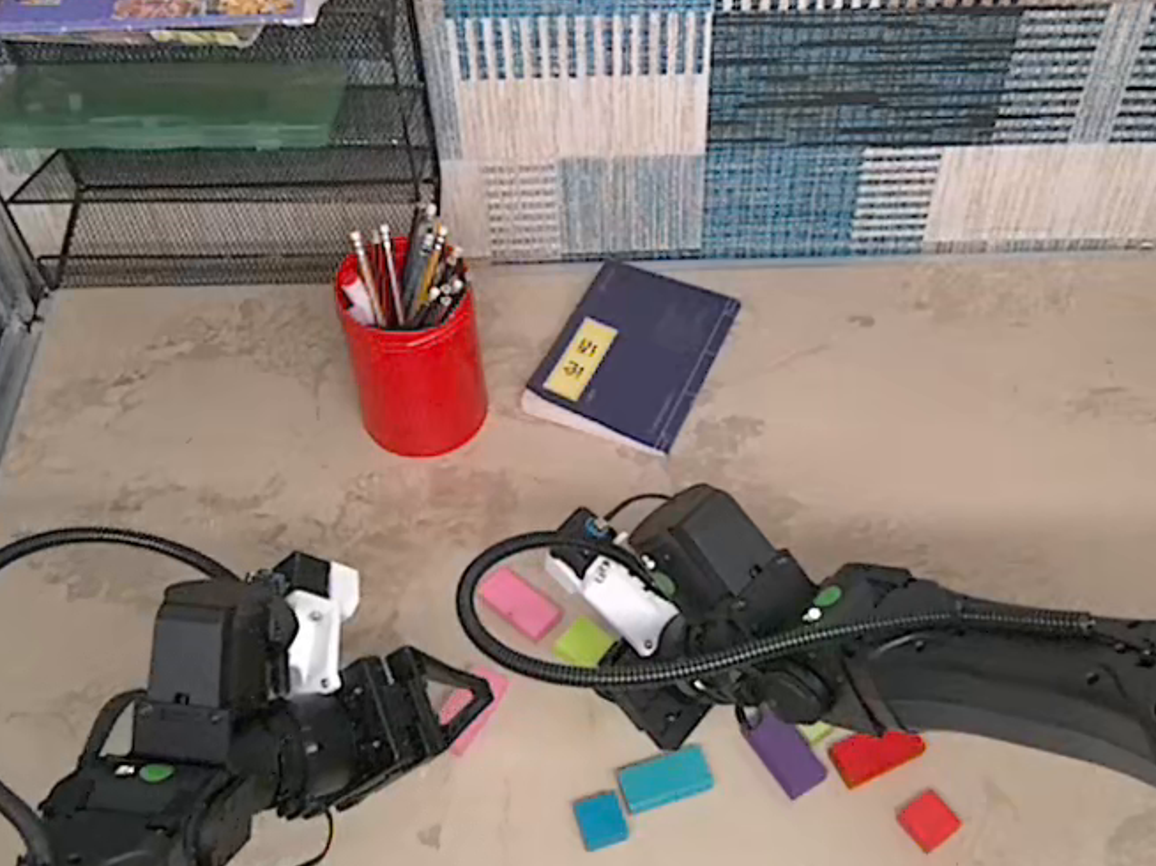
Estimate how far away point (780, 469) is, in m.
1.125
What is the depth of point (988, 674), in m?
0.594
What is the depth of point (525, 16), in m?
1.077
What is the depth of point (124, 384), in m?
1.159
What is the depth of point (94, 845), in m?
0.586
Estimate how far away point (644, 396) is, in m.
1.133
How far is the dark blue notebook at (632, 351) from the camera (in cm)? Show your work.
Opposite edges: (554, 318), (711, 384)
Physical span: about 14.9 cm
Span in the image = sqrt((711 - 554)^2 + (384 - 318)^2) = 170 px
Focal length: about 1340 px
Distance = focal length * physical span / span in the image = 1340 * 14.9 / 170 = 117.4 cm
